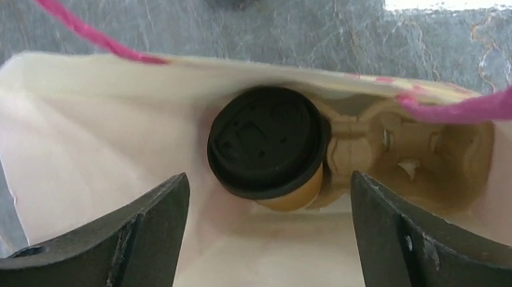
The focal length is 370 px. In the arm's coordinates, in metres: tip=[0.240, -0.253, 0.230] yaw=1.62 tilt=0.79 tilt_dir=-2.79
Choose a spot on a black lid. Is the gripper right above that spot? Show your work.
Black lid: pixel (270, 134)
Going straight down, the gripper lands at: (315, 144)
Gap right in the picture ≈ -0.030 m
Gap up in the picture ≈ 0.007 m
Picture right, in the arm's axes = (cos(yaw), sin(yaw)) = (cos(1.62), sin(1.62)) = (-0.049, 0.999)
Picture up, in the arm's axes = (-sin(yaw), cos(yaw)) = (-0.999, -0.049)
Move = gap right × picture right + gap up × picture up = -0.030 × (-0.049, 0.999) + 0.007 × (-0.999, -0.049) = (-0.006, -0.030) m
Goal = tip + move = (0.240, -0.253) + (-0.006, -0.030) = (0.234, -0.283) m
Length of the move = √((-0.006)² + (-0.030)²) = 0.031 m
Lined up (within 0.02 m)? 0.031 ≥ 0.02, so no
